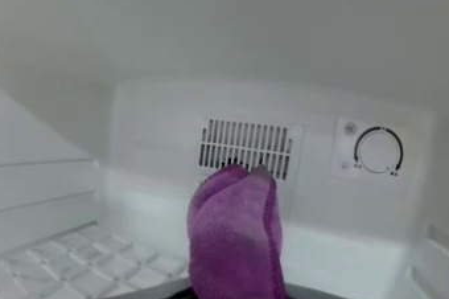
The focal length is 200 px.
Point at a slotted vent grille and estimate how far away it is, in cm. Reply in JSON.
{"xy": [247, 143], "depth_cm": 17.1}
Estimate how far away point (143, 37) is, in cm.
10.6
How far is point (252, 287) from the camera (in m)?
0.078
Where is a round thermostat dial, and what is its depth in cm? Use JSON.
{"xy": [379, 154], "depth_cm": 13.7}
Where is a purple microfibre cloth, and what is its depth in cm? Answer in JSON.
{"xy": [233, 214], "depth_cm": 9.7}
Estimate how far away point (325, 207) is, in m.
0.156
